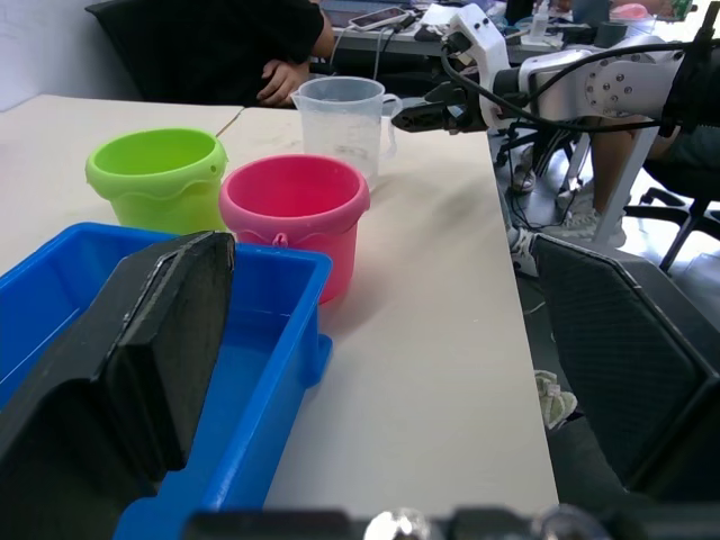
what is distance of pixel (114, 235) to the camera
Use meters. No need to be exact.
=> Approx. 0.30 meters
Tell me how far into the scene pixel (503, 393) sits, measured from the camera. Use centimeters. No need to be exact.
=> Approx. 29 centimeters
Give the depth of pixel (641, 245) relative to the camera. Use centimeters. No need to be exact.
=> Approx. 150 centimeters
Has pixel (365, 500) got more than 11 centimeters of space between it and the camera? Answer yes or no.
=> Yes
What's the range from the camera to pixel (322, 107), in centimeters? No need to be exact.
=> Approx. 43 centimeters
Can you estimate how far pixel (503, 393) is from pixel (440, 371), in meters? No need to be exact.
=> Approx. 0.04 meters
